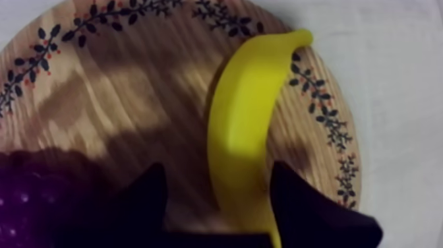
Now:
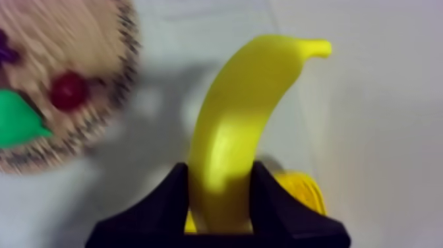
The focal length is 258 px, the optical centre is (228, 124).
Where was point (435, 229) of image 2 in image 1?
out of view
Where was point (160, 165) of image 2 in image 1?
out of view
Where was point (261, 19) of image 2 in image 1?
out of view
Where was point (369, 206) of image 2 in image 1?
out of view
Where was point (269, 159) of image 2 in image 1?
out of view
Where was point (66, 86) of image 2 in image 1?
out of view
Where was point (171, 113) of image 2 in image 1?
out of view
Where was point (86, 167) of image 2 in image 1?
out of view
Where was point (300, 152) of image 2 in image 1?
out of view
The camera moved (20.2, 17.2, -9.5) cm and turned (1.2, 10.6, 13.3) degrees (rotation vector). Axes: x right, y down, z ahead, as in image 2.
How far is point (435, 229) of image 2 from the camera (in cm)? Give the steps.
In image 1: out of view, so can't triangulate
Depth ≈ 30.2 cm
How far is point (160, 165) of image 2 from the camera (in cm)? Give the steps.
In image 1: out of view, so can't triangulate
Depth ≈ 32.6 cm
